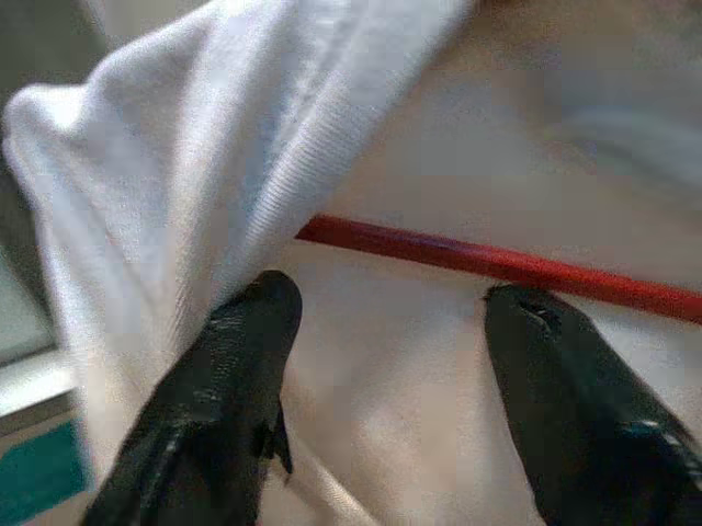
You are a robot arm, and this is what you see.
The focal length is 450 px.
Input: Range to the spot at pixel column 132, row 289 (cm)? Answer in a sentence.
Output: That's 10.6cm.
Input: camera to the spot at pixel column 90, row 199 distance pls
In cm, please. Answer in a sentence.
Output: It's 10.5cm away.
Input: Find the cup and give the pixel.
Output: I'd need a view that shows the cup, and this one doesn't.
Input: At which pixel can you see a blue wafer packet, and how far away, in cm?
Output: I can't spot any blue wafer packet.
